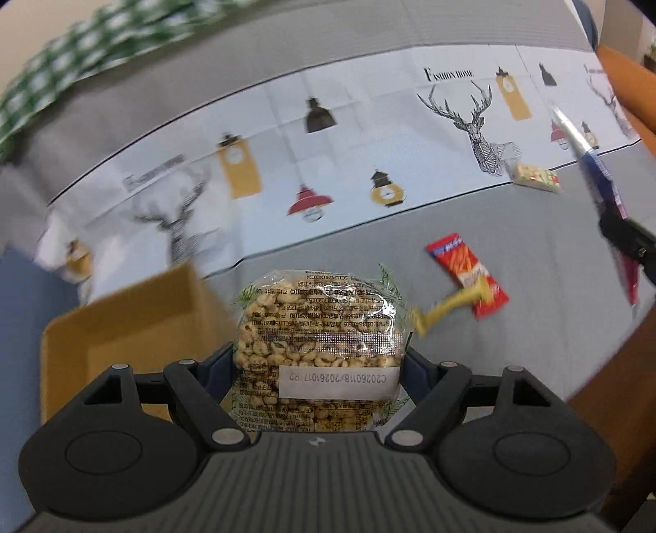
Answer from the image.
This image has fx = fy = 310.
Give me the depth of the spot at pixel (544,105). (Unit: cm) ~47.8 centimeters
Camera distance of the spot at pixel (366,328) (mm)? ~118 millimeters
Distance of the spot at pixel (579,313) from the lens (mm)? ~338 millimeters
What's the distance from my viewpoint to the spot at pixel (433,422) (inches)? ~2.5 inches
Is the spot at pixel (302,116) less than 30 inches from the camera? Yes
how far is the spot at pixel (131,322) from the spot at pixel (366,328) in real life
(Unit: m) ~0.391 meters
